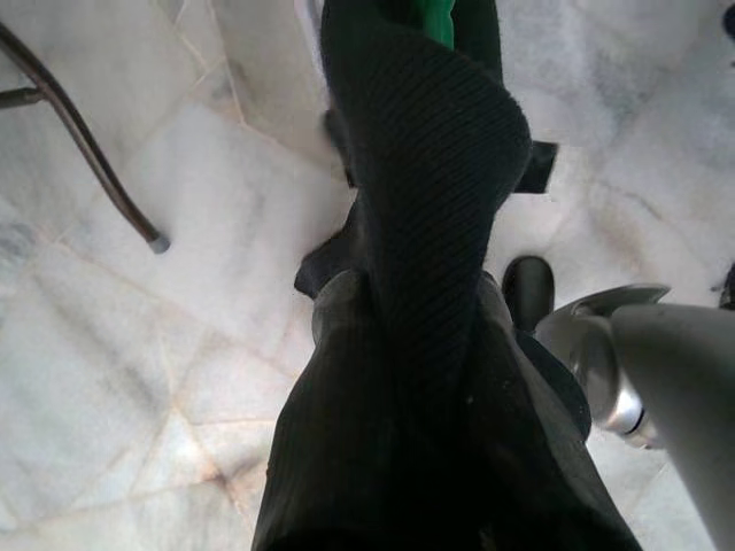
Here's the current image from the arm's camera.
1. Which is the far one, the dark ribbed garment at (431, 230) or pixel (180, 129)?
pixel (180, 129)
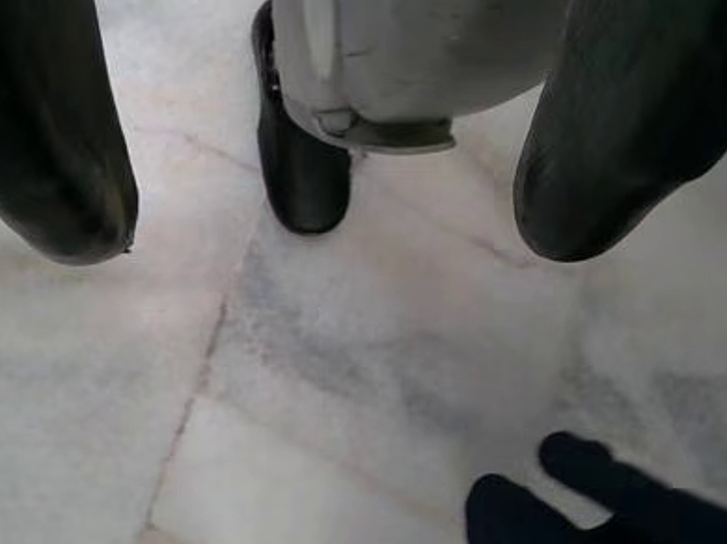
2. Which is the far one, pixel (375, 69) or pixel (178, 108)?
pixel (178, 108)
